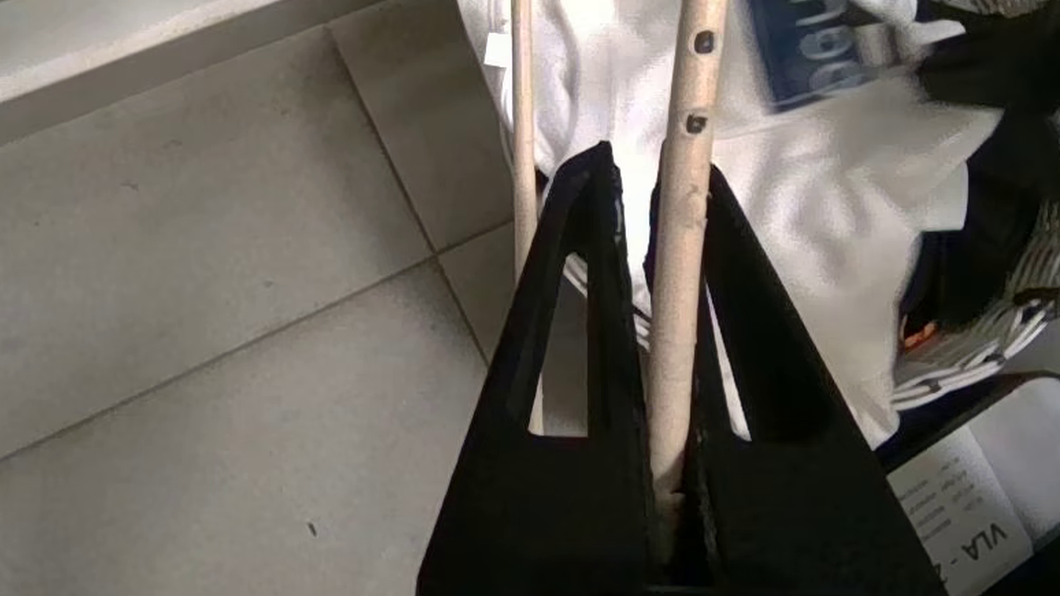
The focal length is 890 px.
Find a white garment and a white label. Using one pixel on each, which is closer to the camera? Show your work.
White garment: pixel (844, 169), depth ~ 46.7 cm
White label: pixel (947, 488), depth ~ 59.3 cm
Depths: 46.7 < 59.3
Closer to the camera: white garment
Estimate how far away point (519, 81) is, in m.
0.435
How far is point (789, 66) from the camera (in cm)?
46.2
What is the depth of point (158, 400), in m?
0.758
